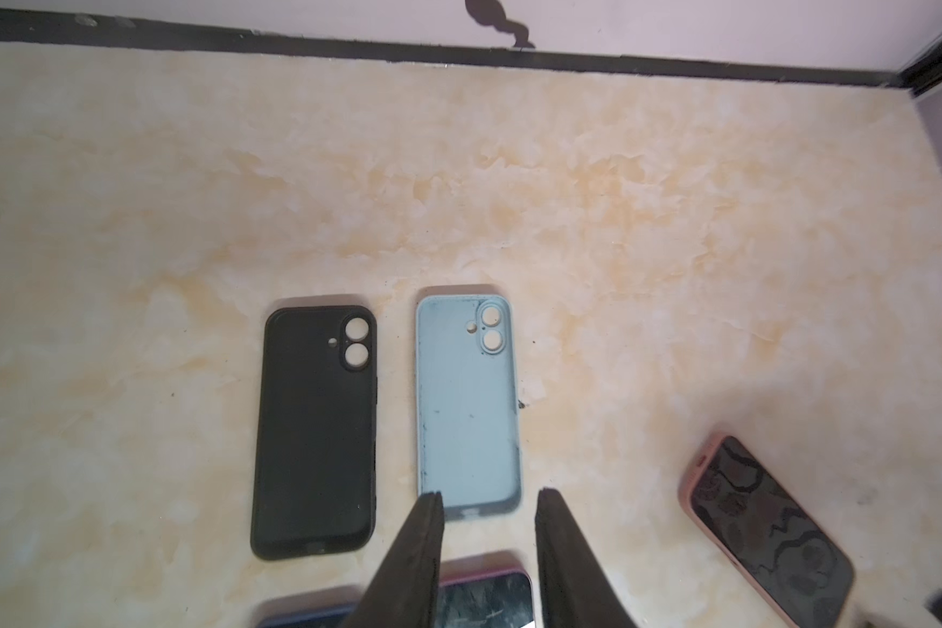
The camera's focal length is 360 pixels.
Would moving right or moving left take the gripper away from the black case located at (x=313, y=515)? right
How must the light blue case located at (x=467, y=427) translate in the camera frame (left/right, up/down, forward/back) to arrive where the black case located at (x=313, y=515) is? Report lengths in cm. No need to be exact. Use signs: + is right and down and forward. -10, 4, -3
